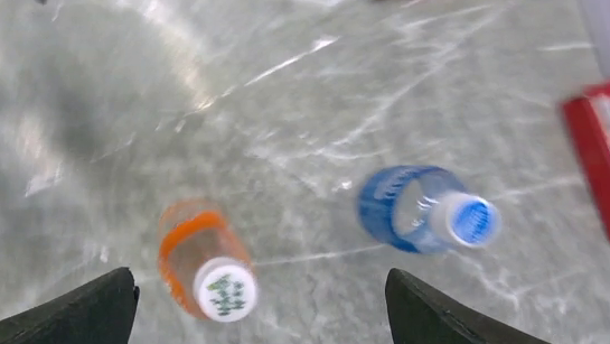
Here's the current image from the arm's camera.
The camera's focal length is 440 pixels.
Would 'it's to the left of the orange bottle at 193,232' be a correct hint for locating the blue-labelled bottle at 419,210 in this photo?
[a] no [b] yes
a
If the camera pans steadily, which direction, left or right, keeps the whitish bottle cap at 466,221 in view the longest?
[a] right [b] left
a
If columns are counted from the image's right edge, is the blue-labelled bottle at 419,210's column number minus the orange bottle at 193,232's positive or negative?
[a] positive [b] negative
b
